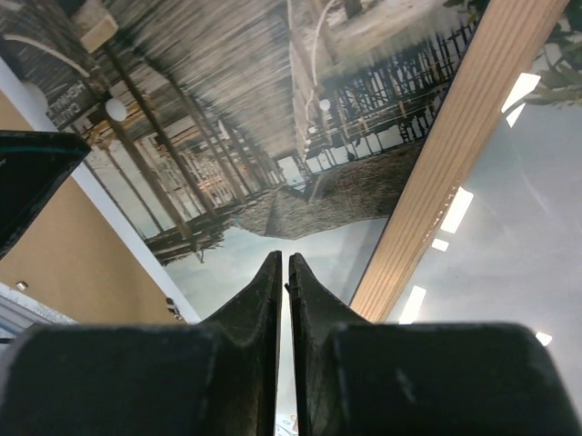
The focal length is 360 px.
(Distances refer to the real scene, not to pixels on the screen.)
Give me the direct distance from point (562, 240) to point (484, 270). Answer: Approximately 3.1 centimeters.
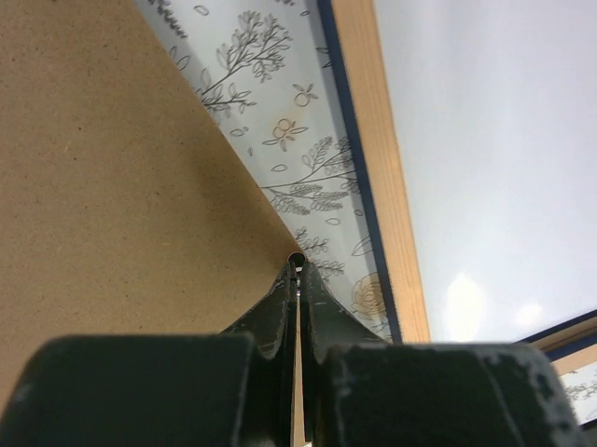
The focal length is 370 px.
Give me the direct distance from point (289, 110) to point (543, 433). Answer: Approximately 14.4 centimeters.
